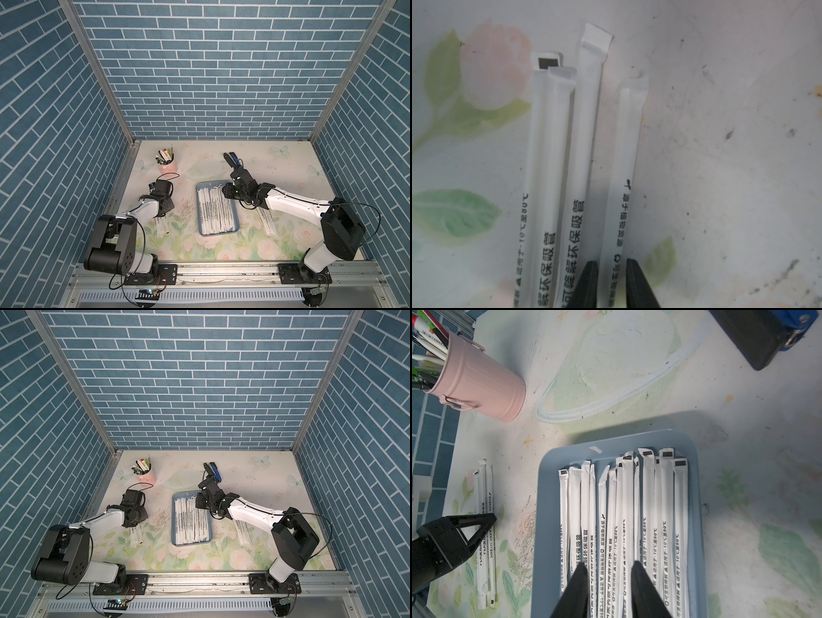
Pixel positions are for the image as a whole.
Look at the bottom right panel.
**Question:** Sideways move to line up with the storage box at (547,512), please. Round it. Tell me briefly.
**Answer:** It comes to 8 cm to the left.

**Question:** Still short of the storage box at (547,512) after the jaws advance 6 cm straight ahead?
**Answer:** yes

